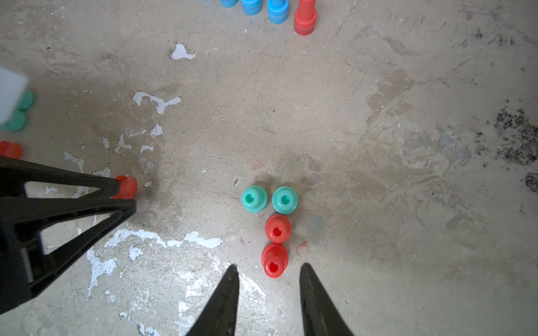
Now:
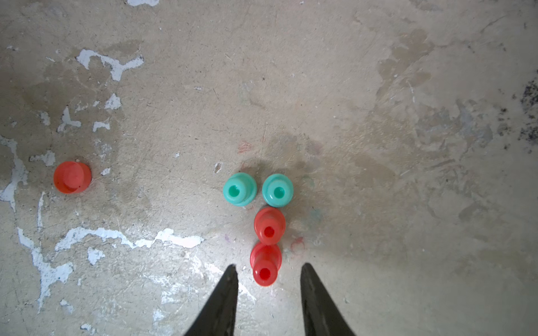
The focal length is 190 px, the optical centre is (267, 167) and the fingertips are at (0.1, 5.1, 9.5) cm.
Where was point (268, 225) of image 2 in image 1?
[276, 226]
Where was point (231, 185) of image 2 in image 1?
[246, 194]
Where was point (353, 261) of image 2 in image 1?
[351, 264]
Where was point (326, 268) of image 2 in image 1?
[328, 270]
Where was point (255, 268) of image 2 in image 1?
[265, 264]
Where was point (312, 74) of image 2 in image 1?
[312, 107]
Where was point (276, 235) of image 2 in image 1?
[283, 235]
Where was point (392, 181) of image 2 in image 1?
[383, 194]
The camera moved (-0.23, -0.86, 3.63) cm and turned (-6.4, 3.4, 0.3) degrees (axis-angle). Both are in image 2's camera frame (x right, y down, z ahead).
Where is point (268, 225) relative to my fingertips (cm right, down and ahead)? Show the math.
Same point in image 1: (276, 226)
Lens distortion: small
Corrected for the turn = (276, 226) rotated by (6.4, -3.4, -0.3) degrees = (265, 203)
Parallax in y = 203 - 225 = -22 px
Pixels from centre = 203 - 167 = 36 px
Depth = (focal length · move down - pixels from centre · move ahead) / parallax = (190 · (-0.86) - 36 · 3.63) / (-22) = (-163.4 - 130.68) / (-22) = -294.08 / (-22) = 13.4 cm
Right of the camera ≈ 0.0 cm
Down from the camera ≈ 3.8 cm
From the fingertips = (right, down, depth) - fingertips = (0.0, 3.8, 13.4) - (0.1, 5.1, 9.5) = (-0.1, -1.3, 3.9) cm
Between the fingers? no
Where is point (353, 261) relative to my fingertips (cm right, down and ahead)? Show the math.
Same point in image 1: (351, 264)
Lens distortion: small
Corrected for the turn = (351, 264) rotated by (6.4, -3.4, -0.3) degrees = (335, 236)
Parallax in y = 236 - 261 = -25 px
Pixels from centre = 236 - 167 = 69 px
Depth = (focal length · move down - pixels from centre · move ahead) / parallax = (190 · (-0.86) - 69 · 3.63) / (-25) = (-163.4 - 250.47) / (-25) = -413.87 / (-25) = 16.6 cm
Right of the camera ≈ 7.5 cm
Down from the camera ≈ 7.7 cm
From the fingertips = (right, down, depth) - fingertips = (7.5, 7.7, 16.6) - (0.1, 5.1, 9.5) = (7.4, 2.6, 7.1) cm
Between the fingers? no
